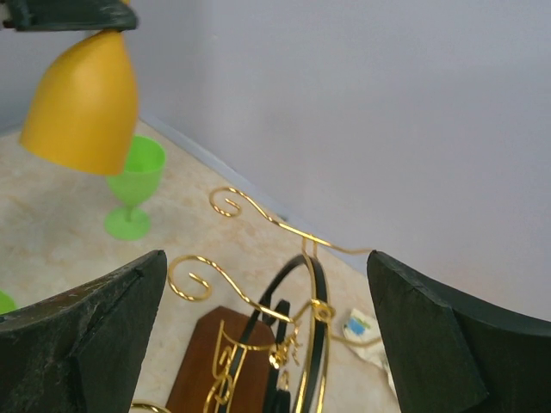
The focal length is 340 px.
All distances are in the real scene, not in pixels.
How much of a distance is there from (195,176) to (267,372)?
1.378ft

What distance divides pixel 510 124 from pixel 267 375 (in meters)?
0.519

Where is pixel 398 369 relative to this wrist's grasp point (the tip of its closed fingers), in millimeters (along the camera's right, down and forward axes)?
(46, 34, -35)

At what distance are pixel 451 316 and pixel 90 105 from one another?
0.279 m

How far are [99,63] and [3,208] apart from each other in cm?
41.0

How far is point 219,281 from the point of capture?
588mm

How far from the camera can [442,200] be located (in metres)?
0.599

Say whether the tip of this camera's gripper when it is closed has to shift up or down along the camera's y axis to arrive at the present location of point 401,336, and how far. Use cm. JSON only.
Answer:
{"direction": "down", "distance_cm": 2.2}

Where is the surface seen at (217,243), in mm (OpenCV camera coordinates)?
(-110, 65, 638)

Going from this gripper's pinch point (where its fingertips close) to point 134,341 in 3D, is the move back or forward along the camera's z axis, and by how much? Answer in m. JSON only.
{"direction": "back", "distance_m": 0.035}

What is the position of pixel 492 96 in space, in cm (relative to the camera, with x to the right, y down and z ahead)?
(31.4, -16.3, 48.3)

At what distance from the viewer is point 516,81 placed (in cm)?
46.2

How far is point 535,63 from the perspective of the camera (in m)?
0.443

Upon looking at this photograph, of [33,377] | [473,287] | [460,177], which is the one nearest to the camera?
[33,377]

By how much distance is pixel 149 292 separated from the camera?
12.7 cm

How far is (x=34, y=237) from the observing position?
0.515 metres

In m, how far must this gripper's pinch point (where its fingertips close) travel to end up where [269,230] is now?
0.563

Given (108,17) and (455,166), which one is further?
(455,166)

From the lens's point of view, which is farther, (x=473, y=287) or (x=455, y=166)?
(x=473, y=287)

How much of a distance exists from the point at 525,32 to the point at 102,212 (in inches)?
27.06

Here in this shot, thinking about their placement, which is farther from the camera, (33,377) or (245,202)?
(245,202)

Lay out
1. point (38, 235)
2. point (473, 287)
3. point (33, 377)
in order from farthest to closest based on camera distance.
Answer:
point (473, 287) > point (38, 235) > point (33, 377)

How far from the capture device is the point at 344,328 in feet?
1.936

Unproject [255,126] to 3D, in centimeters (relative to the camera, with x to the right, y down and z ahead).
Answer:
(-4.1, -17.2, 69.6)

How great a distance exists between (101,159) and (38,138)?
0.046 meters

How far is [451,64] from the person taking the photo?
486mm

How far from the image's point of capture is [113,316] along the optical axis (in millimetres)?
98
